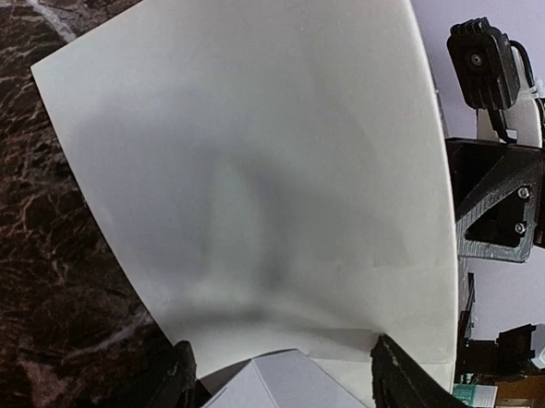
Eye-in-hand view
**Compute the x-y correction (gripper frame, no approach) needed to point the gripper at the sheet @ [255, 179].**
left by 0.9 centimeters / up by 4.9 centimeters

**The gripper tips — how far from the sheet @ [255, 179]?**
~5.8 centimeters

